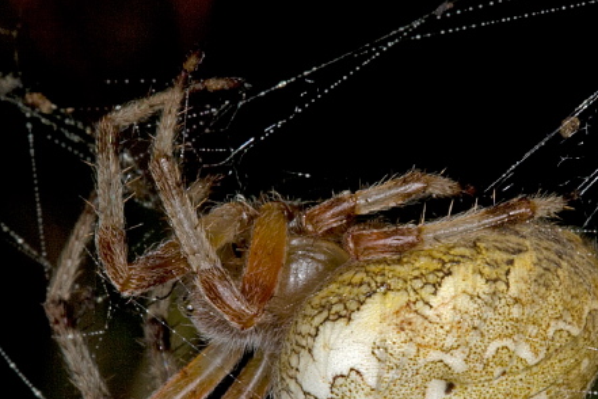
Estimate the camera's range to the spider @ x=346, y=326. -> 3.3 cm.
